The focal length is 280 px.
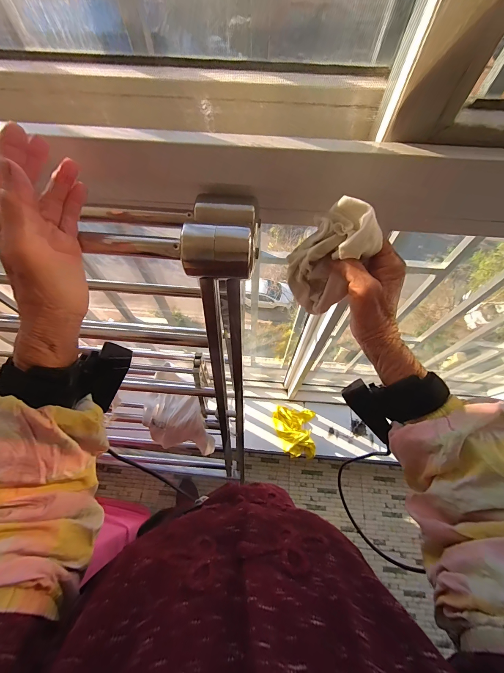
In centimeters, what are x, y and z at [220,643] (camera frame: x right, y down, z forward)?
(-1.7, 16.3, 14.7)

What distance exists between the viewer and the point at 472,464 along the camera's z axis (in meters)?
0.220

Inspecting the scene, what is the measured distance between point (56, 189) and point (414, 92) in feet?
1.037

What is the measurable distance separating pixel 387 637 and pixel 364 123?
16.51 inches

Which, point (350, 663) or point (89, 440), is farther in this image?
point (89, 440)

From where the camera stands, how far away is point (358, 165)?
0.287m

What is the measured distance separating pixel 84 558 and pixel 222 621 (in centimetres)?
16.5

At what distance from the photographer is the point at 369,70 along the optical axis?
0.266 m

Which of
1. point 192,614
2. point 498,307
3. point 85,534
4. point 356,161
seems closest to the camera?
point 192,614

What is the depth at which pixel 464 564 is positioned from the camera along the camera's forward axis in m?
0.201

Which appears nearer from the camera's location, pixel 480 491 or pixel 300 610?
pixel 300 610

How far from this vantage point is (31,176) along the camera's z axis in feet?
0.764

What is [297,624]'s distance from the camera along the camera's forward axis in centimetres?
15.4

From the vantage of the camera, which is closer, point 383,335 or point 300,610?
point 300,610

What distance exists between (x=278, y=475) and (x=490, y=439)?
1069 millimetres

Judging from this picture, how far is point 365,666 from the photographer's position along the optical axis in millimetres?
140

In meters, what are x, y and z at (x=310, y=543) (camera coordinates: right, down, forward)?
(0.045, 0.161, 0.214)

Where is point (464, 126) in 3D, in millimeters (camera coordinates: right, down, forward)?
(190, -188, 246)

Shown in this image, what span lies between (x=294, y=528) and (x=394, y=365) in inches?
6.94

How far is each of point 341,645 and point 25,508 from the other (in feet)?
0.788

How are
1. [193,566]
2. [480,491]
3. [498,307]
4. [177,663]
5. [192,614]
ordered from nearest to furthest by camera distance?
[177,663] → [192,614] → [193,566] → [480,491] → [498,307]

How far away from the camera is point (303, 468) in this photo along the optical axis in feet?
3.855

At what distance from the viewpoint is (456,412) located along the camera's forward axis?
24.2 centimetres
